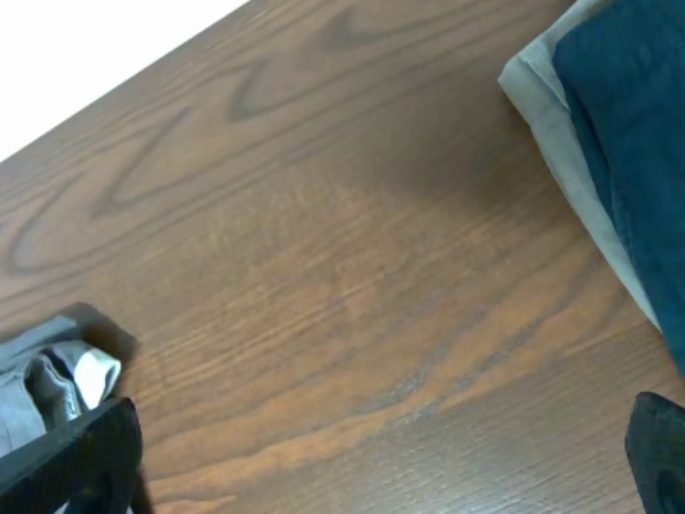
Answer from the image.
i need the depth for point (266, 362)
A: 12.8 inches
B: 6.5 inches

A

Report the depth value at point (106, 186).
A: 8.1 inches
B: 4.0 inches
C: 16.4 inches
D: 2.0 inches

C

Could you tell me how far apart point (556, 92) and point (133, 467) really are?
A: 5.0 inches
B: 10.5 inches

B

From the camera's point of view, is point (485, 208) or point (632, 29) farther away?
A: point (485, 208)
B: point (632, 29)

A

